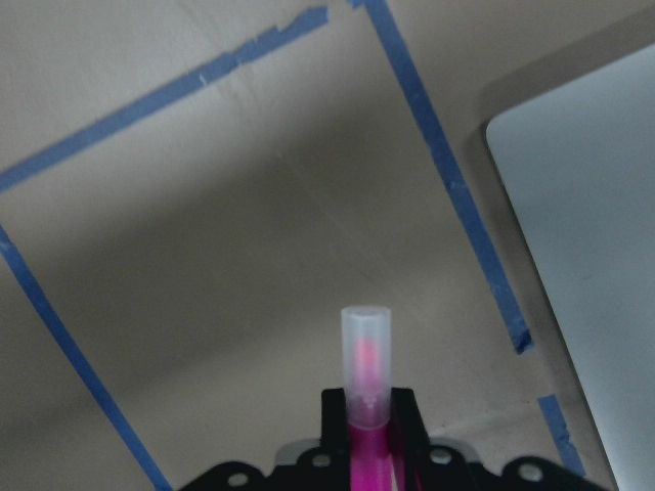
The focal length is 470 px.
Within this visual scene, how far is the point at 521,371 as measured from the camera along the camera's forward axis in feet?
0.80

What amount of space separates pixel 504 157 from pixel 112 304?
8.46 inches

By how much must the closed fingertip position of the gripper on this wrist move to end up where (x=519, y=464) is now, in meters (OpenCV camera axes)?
(0.031, -0.008, -0.052)

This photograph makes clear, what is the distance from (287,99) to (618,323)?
0.622ft

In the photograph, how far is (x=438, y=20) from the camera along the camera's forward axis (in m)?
0.21

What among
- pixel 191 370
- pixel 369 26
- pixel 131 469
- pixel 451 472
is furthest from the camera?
pixel 131 469

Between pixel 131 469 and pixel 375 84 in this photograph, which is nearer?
pixel 375 84

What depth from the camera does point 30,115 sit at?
23.5 cm

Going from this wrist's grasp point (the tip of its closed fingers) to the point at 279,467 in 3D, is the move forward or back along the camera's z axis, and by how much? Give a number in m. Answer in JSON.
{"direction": "back", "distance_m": 0.047}

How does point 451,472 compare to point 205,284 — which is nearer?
point 451,472

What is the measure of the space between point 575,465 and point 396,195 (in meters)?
0.18

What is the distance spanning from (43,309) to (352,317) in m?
0.20

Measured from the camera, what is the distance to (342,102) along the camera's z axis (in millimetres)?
219

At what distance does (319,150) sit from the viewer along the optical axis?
22.5 cm

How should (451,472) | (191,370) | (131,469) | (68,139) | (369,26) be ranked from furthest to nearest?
(131,469), (191,370), (68,139), (369,26), (451,472)

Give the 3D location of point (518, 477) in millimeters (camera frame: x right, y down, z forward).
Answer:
(41, 51, 104)

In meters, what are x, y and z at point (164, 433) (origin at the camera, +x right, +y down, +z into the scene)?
(-0.098, 0.110, 0.277)

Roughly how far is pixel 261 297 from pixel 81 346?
4.35 inches

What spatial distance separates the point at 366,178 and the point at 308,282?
0.201ft

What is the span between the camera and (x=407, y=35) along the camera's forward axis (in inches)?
8.21

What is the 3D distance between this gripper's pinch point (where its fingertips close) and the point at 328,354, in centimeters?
9.3

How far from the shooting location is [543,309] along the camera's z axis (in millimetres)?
234

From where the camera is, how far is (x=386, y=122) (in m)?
0.22

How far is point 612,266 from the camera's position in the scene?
0.715 feet

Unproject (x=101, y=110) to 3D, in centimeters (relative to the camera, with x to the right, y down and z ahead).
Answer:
(-11.2, -6.5, 23.1)

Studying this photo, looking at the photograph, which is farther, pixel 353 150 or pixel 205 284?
pixel 205 284

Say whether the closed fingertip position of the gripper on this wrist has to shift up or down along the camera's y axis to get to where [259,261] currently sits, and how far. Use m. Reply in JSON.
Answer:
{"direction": "up", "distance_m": 0.050}
